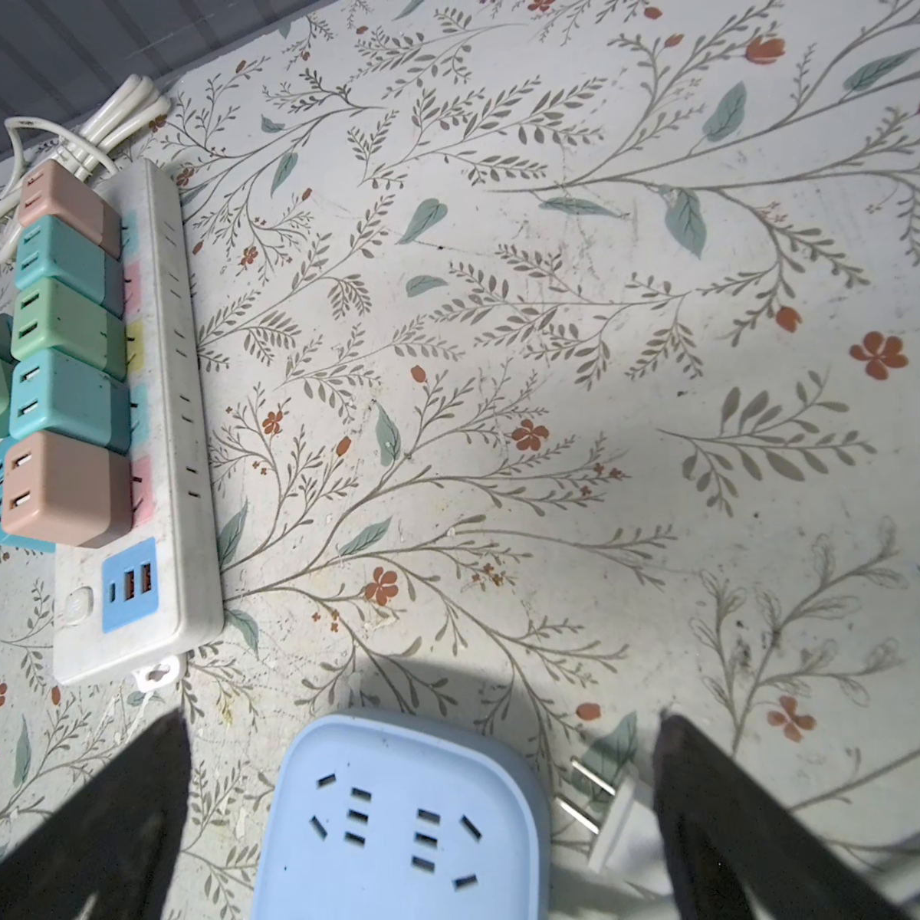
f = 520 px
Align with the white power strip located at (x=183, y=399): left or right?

left

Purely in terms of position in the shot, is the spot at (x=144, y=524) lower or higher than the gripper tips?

higher

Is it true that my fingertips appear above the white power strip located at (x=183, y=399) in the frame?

no

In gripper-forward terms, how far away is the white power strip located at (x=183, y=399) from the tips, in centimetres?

20.4

